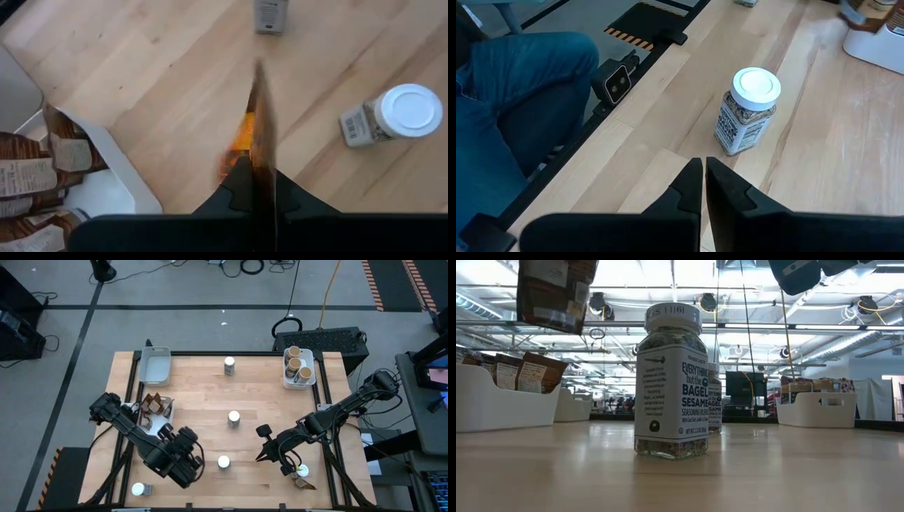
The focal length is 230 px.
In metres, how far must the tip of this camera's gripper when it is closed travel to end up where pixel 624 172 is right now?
0.188

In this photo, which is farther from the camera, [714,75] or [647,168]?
[714,75]

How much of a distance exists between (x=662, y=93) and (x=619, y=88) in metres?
0.063

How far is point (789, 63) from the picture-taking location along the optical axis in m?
0.375

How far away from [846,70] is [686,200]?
0.422 metres

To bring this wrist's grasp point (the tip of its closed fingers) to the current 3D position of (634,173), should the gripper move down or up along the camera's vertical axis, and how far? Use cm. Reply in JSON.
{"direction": "down", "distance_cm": 3.8}

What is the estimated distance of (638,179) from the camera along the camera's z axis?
0.271m

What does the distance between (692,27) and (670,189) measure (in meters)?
0.410

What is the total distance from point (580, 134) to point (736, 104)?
21.0 centimetres

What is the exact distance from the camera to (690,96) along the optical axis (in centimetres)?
33.8

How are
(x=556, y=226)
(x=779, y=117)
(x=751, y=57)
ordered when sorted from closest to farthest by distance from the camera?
1. (x=556, y=226)
2. (x=779, y=117)
3. (x=751, y=57)

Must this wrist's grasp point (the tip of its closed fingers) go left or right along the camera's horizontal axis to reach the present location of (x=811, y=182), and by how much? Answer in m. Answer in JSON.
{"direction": "right", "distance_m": 0.146}

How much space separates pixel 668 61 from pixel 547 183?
0.817 ft

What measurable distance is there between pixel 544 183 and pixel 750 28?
418 mm

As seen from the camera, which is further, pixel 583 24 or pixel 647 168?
pixel 583 24

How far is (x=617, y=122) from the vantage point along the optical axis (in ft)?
1.028

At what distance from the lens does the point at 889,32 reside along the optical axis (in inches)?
13.01

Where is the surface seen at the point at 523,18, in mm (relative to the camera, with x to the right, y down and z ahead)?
(-1299, -898, 1852)

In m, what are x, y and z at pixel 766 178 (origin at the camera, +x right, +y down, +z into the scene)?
(0.104, 0.062, 0.272)

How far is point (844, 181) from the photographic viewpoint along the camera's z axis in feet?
0.886

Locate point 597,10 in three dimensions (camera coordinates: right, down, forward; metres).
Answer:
(-0.707, -0.999, 1.920)

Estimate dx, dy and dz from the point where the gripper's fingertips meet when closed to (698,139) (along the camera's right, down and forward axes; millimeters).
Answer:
(13, -2, 191)

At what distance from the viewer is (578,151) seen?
290 millimetres

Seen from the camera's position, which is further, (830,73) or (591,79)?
(830,73)

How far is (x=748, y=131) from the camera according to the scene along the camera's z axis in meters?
0.237

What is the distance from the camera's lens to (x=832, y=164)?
0.281 m

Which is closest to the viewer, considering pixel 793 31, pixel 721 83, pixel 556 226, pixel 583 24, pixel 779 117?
pixel 556 226
